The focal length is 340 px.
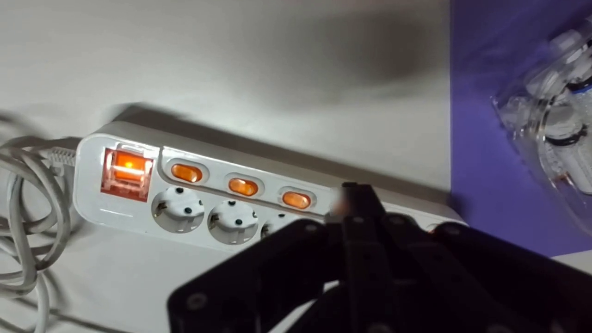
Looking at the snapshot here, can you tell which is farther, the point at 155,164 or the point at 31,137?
the point at 31,137

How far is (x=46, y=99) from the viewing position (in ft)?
0.841

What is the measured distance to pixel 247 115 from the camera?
27.0 centimetres

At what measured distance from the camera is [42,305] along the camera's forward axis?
0.301 m

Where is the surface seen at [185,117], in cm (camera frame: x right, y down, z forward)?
(-8.9, -3.9, 26.7)

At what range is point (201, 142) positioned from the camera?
0.267 meters

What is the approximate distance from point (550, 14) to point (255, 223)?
27.6 cm

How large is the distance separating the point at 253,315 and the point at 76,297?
321mm

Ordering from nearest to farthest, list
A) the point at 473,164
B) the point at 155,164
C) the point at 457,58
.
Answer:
1. the point at 155,164
2. the point at 457,58
3. the point at 473,164

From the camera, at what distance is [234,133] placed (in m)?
0.274

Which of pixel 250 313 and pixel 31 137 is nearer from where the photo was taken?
pixel 250 313

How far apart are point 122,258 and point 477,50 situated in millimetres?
350

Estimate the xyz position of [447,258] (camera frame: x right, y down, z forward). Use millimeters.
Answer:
(43, 26, 97)

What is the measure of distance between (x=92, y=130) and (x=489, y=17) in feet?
1.035

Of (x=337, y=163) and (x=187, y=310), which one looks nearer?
(x=187, y=310)

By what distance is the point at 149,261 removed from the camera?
31.4cm

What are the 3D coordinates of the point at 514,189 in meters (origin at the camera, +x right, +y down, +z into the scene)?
(0.197, 0.020, 0.310)

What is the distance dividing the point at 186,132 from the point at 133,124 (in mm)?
39

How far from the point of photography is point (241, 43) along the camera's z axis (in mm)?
250

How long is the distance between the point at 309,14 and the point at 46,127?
0.219 meters

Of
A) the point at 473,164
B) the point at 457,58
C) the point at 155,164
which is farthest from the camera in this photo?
the point at 473,164

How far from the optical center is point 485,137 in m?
0.290

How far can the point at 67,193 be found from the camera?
0.272m
